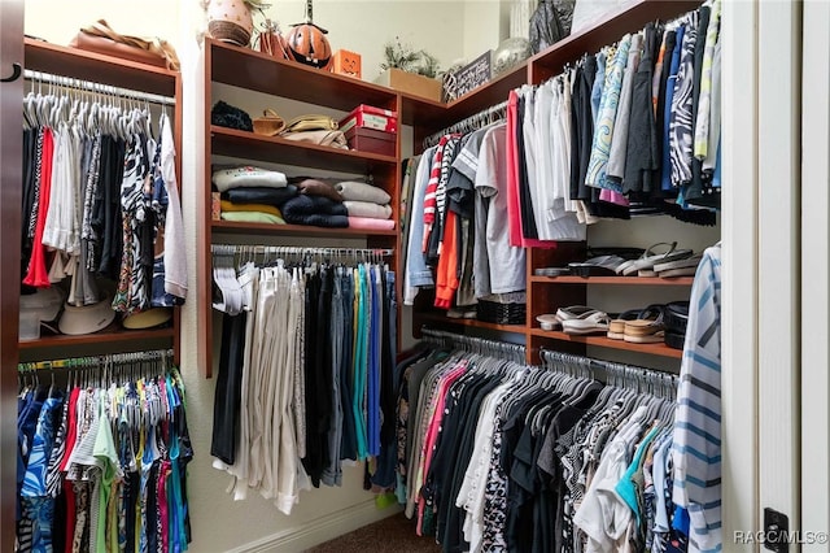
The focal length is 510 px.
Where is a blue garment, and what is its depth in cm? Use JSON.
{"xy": [668, 110], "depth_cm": 139.7}
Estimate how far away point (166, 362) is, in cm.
199.6
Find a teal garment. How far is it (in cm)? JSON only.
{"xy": [607, 121], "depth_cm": 151.7}
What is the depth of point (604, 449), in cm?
148.9
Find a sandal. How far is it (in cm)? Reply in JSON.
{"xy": [654, 258], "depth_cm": 155.5}
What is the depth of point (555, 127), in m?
1.760
